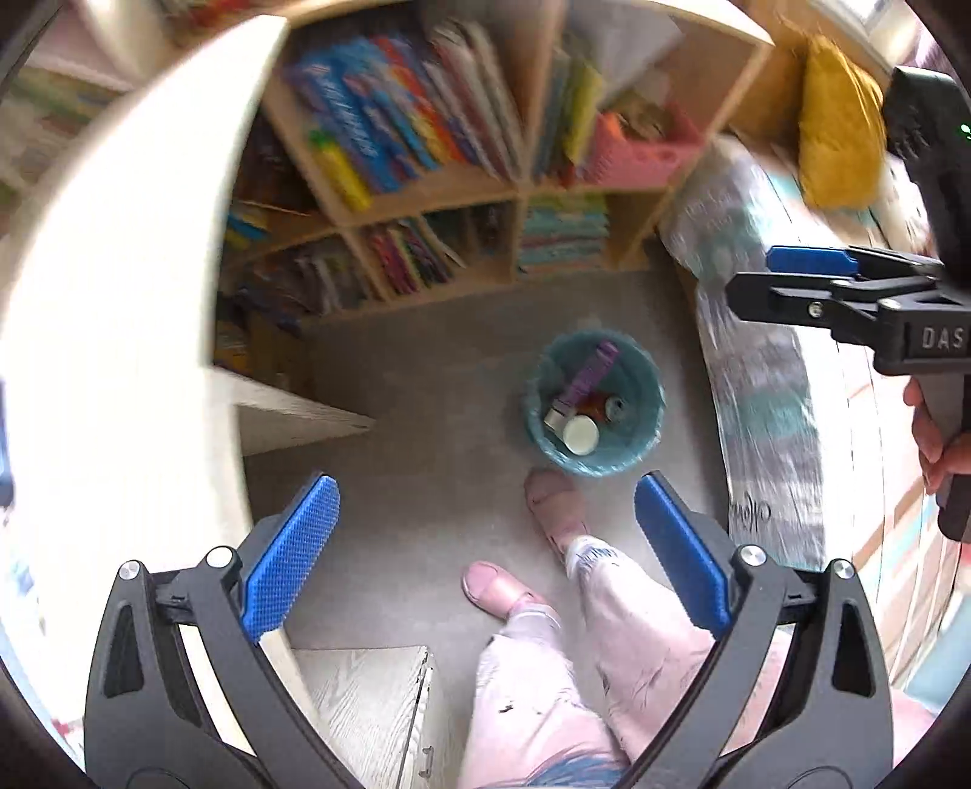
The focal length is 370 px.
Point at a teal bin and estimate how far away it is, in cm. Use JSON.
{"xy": [607, 466], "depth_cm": 58.4}
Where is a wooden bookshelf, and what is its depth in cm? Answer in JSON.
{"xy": [437, 201], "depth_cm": 53.0}
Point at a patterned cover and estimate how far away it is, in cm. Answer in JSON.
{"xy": [759, 377], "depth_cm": 56.8}
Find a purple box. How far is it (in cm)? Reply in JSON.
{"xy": [587, 380], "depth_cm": 71.5}
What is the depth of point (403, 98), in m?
0.377
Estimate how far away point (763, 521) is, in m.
0.573
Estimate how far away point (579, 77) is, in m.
0.337
